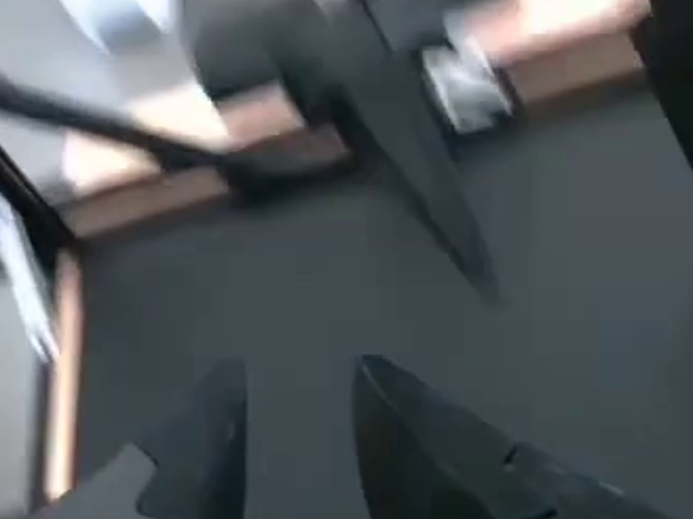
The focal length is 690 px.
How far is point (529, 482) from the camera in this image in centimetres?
6.9

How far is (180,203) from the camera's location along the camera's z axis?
643mm

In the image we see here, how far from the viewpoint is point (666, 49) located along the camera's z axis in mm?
214

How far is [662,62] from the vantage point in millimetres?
217

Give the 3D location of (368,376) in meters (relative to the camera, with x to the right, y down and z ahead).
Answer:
(0.003, 0.017, 0.100)

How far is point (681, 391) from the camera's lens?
0.478 metres

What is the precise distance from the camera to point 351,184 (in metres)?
0.634

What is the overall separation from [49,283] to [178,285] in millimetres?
144

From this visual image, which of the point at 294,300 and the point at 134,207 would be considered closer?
the point at 294,300

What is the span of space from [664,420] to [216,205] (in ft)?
1.310

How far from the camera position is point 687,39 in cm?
20.5

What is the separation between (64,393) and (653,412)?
1.473 ft

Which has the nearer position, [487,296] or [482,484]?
[482,484]

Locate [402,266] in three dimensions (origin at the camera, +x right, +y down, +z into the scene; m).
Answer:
(0.043, 0.006, 0.574)

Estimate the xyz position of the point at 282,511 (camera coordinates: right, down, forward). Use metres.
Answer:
(-0.046, 0.177, 0.476)

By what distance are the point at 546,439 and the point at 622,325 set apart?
3.95 inches

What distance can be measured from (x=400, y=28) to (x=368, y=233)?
1.334 ft

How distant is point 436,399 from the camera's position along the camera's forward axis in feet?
0.296

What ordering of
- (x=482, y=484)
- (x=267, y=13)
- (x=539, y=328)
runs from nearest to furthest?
(x=482, y=484)
(x=267, y=13)
(x=539, y=328)

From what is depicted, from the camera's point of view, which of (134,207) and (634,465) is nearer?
(634,465)

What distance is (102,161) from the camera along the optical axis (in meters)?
0.704

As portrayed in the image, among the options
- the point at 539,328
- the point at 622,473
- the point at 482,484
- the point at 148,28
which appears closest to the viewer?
the point at 482,484

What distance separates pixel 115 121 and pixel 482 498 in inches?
21.42
